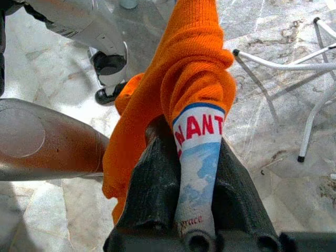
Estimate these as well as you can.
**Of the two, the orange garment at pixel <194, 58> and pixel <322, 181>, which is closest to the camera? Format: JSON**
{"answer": "orange garment at pixel <194, 58>"}

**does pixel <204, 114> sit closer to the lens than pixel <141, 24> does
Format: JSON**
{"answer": true}

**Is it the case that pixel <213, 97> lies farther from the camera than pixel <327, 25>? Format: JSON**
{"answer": false}

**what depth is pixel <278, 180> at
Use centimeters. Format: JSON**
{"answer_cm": 92.5}

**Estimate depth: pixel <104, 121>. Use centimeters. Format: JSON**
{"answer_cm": 85.6}

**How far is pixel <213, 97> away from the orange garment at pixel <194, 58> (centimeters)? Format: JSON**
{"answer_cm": 1.7}

